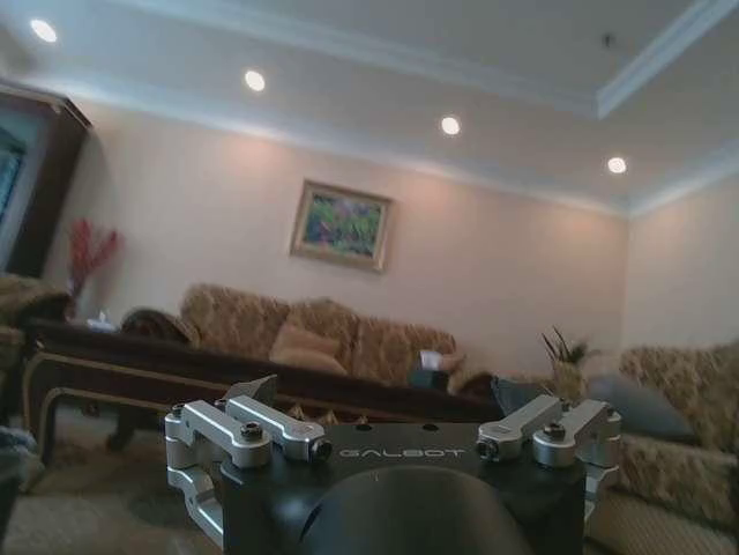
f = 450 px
Query: Measured from the camera, is the point at [291, 88] farther than the point at [576, 229]?
A) No
B) Yes
Result: A
Query: Measured from the camera, is the point at [687, 224] farther than the point at [624, 206]?
A) Yes
B) No
Result: B
Query: From this vantage point, how far off is the point at [458, 331]?
A) 3.72 m
B) 1.93 m
Result: A
